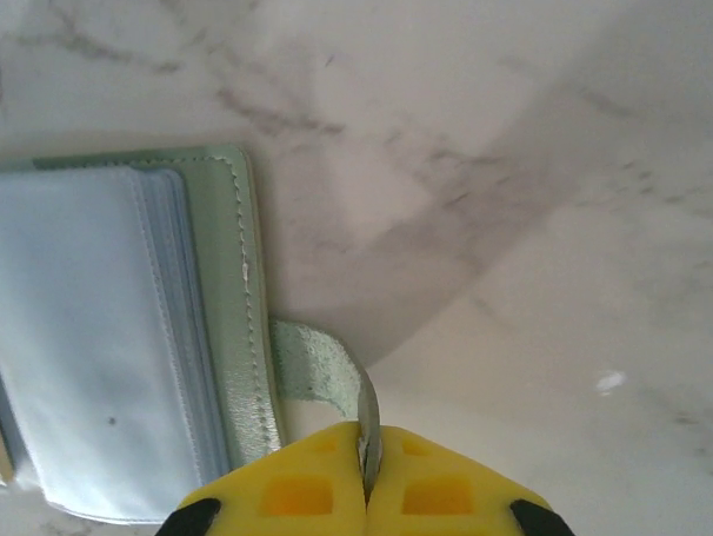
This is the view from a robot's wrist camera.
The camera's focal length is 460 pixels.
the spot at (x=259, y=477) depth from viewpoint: 0.07 m.
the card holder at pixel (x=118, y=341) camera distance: 0.11 m.
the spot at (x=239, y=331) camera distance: 0.11 m.
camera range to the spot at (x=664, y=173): 0.08 m.
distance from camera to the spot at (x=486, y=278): 0.10 m.
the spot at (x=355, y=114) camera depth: 0.10 m.
